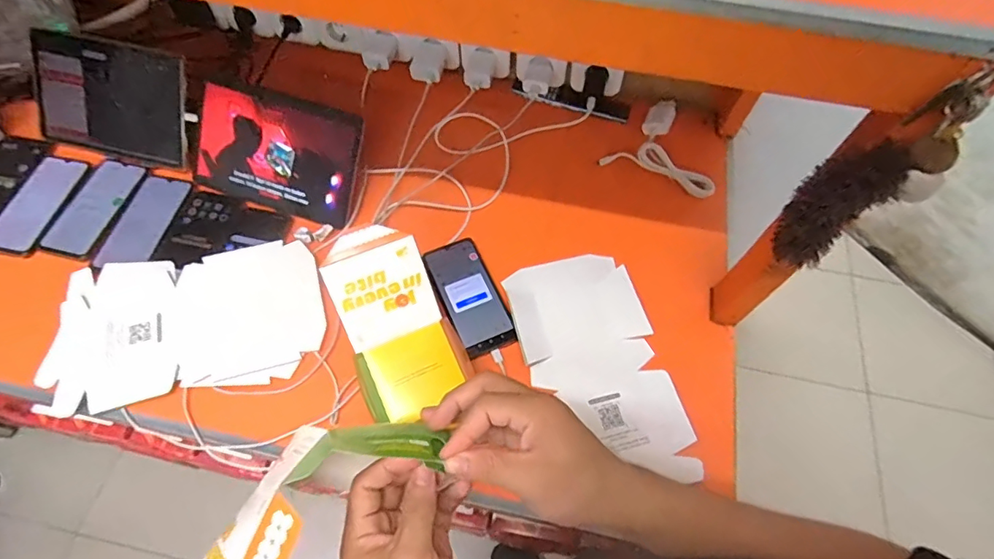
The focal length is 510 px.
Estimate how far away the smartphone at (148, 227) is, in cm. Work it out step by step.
Edge pixels: (156, 176), (98, 268)
True span parallel to the image plane ≈ 15.8 cm
Span in pixels = √((156 − 98)² + (268 − 176)²) = 109 px
Depth = focal length × true span ÷ span in pixels = 510 × 15.8 ÷ 109 = 73.9 cm
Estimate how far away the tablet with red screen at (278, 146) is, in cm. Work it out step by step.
Edge pixels: (199, 126), (356, 172)
True span parallel to the image plane ≈ 23.7 cm
Span in pixels = √((356 − 199)² + (172 − 126)²) = 164 px
Depth = focal length × true span ÷ span in pixels = 510 × 23.7 ÷ 164 = 73.7 cm
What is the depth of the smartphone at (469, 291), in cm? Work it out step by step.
Edge pixels: (443, 246), (496, 349)
True span parallel to the image plane ≈ 15.9 cm
Span in pixels = √((496 − 443)² + (349 − 246)²) = 116 px
Depth = focal length × true span ÷ span in pixels = 510 × 15.9 ÷ 116 = 69.9 cm
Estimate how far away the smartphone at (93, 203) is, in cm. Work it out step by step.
Edge pixels: (124, 164), (59, 253)
True span parallel to the image plane ≈ 16.2 cm
Span in pixels = √((124 − 59)² + (253 − 164)²) = 110 px
Depth = focal length × true span ÷ span in pixels = 510 × 16.2 ÷ 110 = 75.1 cm
